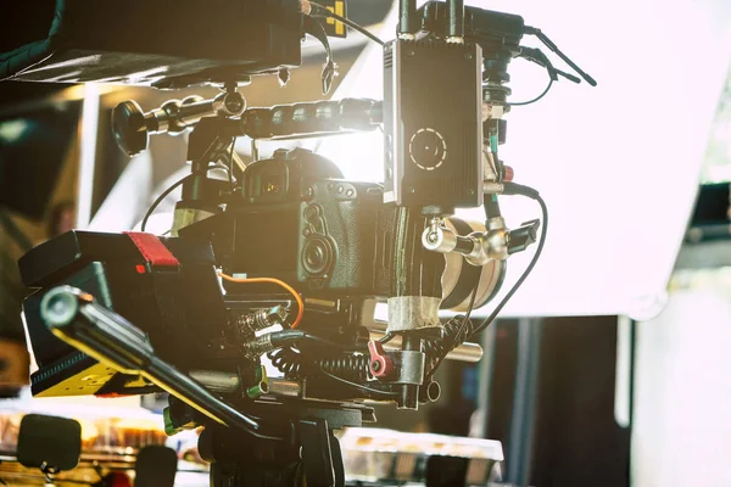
Teleop here, how wide is the orange cable at <279, 284> so I can set the jaws?
3 mm
What distance separates the coiled cable at <321, 364> from the orange cable at <279, 284>?
72 mm
What would you say the width of the red accent part at <152, 250> is?
28 mm
